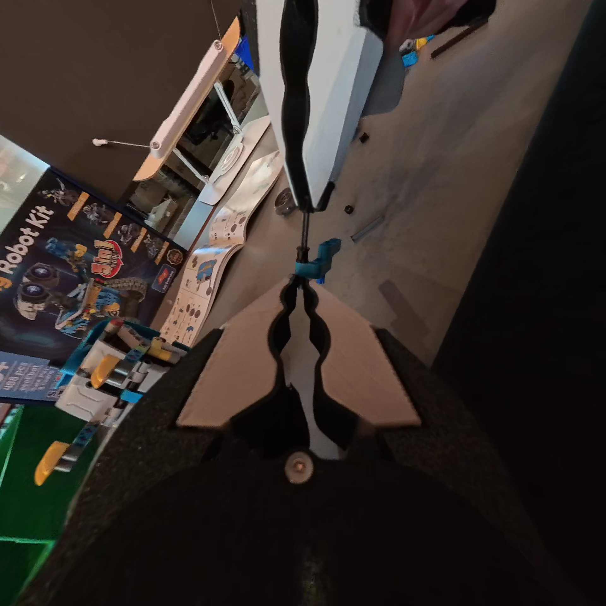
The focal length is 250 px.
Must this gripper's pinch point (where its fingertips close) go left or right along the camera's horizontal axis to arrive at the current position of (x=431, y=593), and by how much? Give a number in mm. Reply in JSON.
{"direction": "right", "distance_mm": 19}

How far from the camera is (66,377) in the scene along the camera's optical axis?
0.635 ft

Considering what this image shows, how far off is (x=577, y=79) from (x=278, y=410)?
0.230 metres

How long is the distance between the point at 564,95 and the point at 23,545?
31.20 inches

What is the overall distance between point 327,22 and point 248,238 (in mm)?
289

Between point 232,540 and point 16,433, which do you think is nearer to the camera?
point 232,540

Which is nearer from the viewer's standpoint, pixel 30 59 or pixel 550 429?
pixel 550 429

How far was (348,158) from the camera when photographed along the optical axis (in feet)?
0.938

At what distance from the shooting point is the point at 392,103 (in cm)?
12.6

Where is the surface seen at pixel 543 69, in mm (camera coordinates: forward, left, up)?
(176, -166, 161)

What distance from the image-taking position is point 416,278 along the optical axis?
6.81 inches

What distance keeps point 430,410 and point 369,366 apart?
0.065 feet

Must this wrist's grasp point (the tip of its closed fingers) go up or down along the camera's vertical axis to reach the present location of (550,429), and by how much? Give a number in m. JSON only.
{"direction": "down", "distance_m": 0.060}

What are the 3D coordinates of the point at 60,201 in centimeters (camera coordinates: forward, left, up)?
(37.1, 35.4, 14.8)

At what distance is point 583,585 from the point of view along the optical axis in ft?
0.246

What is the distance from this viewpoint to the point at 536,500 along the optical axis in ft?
0.287

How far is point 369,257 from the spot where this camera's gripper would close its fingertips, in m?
0.080

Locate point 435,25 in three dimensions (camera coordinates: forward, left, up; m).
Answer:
(0.144, -0.075, 0.157)

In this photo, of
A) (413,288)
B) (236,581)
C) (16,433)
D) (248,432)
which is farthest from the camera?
(16,433)

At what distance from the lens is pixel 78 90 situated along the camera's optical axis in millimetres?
390

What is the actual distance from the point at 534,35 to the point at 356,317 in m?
0.272

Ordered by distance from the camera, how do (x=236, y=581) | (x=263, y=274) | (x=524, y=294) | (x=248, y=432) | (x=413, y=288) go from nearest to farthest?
(x=236, y=581) < (x=248, y=432) < (x=524, y=294) < (x=413, y=288) < (x=263, y=274)

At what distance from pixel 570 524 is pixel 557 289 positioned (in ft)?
0.275

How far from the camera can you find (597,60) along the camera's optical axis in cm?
13.7

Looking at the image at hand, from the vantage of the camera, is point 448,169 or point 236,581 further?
point 448,169

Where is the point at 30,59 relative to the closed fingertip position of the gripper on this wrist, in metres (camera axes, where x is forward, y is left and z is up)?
(0.216, 0.395, 0.339)

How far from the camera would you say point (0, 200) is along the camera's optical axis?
2.671m
